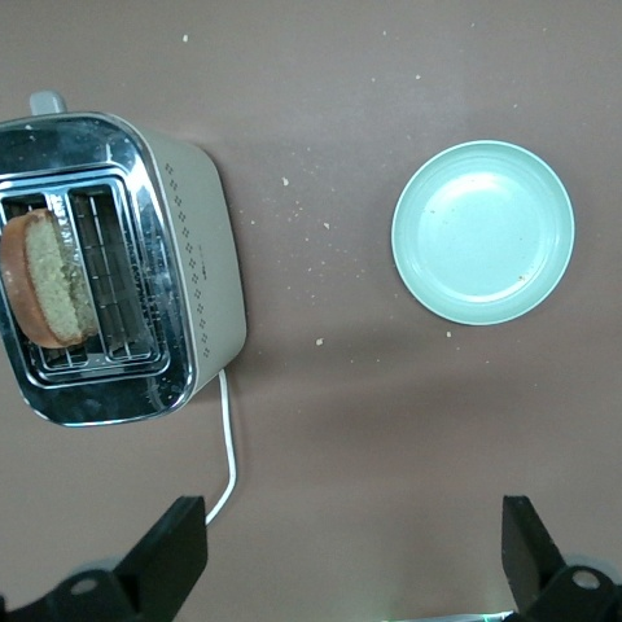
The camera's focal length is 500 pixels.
Input: How much higher or lower than the tool line is the blue plate located at <482, 223>, as seen by the wrist camera?
Output: 0.131m up in the tool frame.
Input: Move the jaws to point at the toaster located at <131, 193>: how far each way?
Output: 0.185m left and 0.136m up, roughly.
Input: how far r the fingers from the slice located at <44, 284>
Output: The slice located at <44, 284> is 0.323m away.
Input: Would the gripper have to move left or right to meet the blue plate located at <482, 223>?
Output: It's right for the blue plate located at <482, 223>.
Input: What is the projected distance from the fingertips to the toaster located at <131, 193> along the approach direction?
Output: Roughly 0.227m ahead of the tips.
Input: What forward distance along the gripper's axis separates the fingertips from the blue plate located at <482, 223>?
Output: The blue plate located at <482, 223>: 0.408m.
